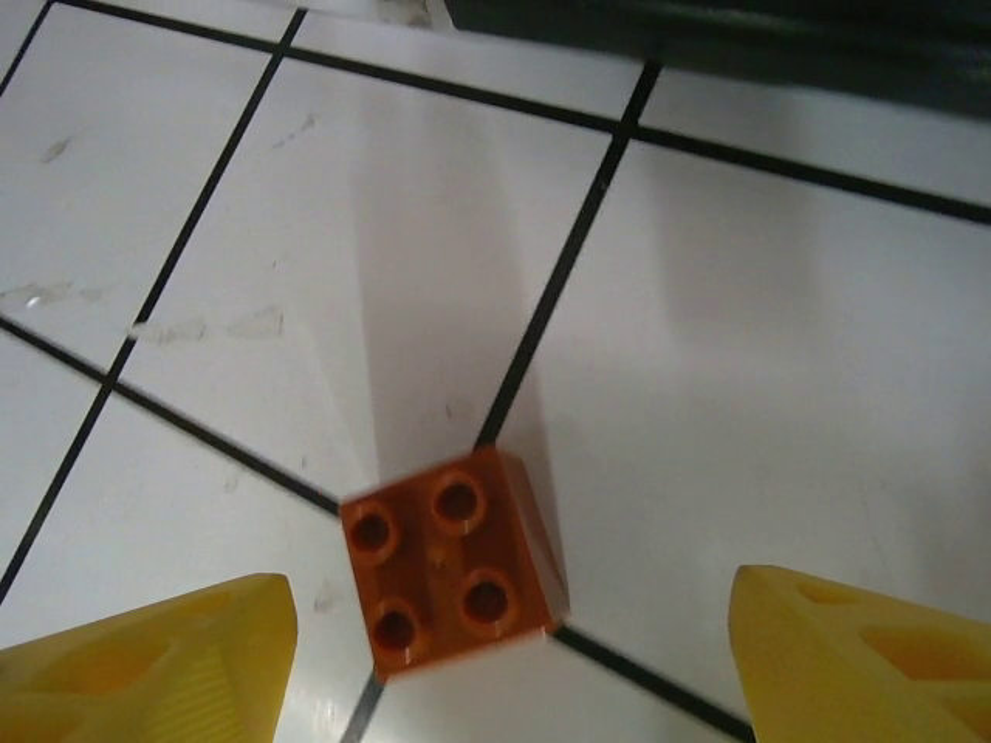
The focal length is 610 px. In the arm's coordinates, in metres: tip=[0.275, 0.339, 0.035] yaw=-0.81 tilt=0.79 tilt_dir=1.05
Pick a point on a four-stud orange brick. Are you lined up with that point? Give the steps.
Four-stud orange brick: pixel (452, 578)
Where the gripper would land if lowered vertically: (513, 602)
Offset right in the picture ≈ -0.011 m
Offset up in the picture ≈ 0.003 m
Picture right, in the arm's axes = (cos(yaw), sin(yaw)) = (cos(-0.81), sin(-0.81)) = (0.689, -0.724)
Picture up, in the arm's axes = (-sin(yaw), cos(yaw)) = (0.724, 0.689)
Move = offset right * picture right + offset up * picture up = -0.011 * (0.689, -0.724) + 0.003 * (0.724, 0.689) = (-0.005, 0.010) m
Goal = tip + move = (0.275, 0.339) + (-0.005, 0.010) = (0.270, 0.349) m
Length of the move = sqrt((-0.005)^2 + 0.010^2) = 0.011 m
Lined up (within 0.02 m)? 0.011 < 0.02, so yes
